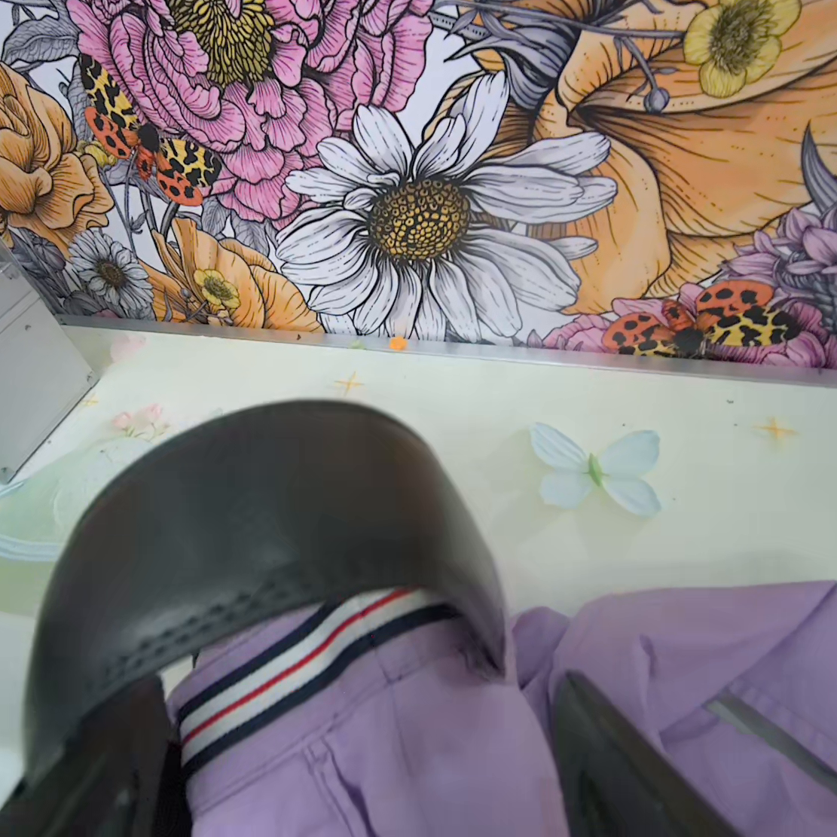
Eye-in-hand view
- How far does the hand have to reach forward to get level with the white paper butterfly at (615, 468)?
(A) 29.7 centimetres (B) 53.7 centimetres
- (A) 29.7 centimetres
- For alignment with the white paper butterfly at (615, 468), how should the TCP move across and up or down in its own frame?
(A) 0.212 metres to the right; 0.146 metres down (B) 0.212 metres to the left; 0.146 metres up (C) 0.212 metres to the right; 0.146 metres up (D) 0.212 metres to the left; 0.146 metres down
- (A) 0.212 metres to the right; 0.146 metres down
